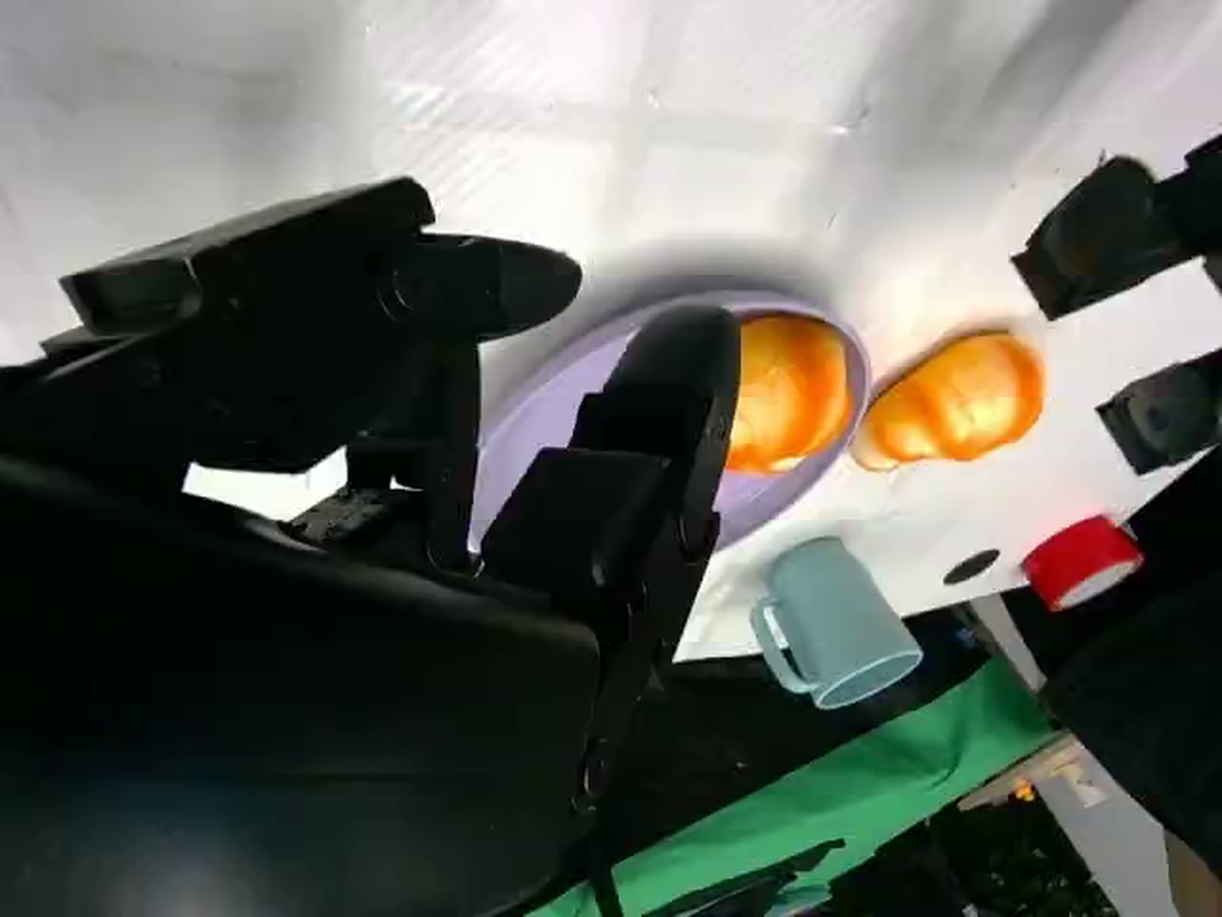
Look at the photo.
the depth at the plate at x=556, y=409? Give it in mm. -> 324 millimetres
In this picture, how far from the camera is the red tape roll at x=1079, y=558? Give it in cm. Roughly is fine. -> 68 centimetres
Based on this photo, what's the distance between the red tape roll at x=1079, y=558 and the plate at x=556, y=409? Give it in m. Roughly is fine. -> 0.58 metres
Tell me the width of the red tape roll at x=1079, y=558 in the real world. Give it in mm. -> 97 millimetres
